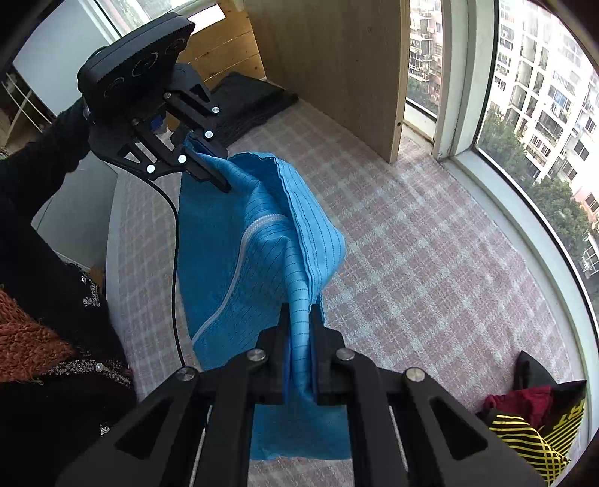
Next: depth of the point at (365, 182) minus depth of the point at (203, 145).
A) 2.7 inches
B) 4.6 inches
B)
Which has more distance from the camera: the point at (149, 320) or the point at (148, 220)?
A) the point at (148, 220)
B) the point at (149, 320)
A)
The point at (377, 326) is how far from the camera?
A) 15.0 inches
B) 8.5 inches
B)
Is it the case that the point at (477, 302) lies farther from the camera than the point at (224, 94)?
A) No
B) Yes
A)
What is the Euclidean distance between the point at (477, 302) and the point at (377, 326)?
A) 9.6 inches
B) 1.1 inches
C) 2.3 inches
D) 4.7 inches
D)
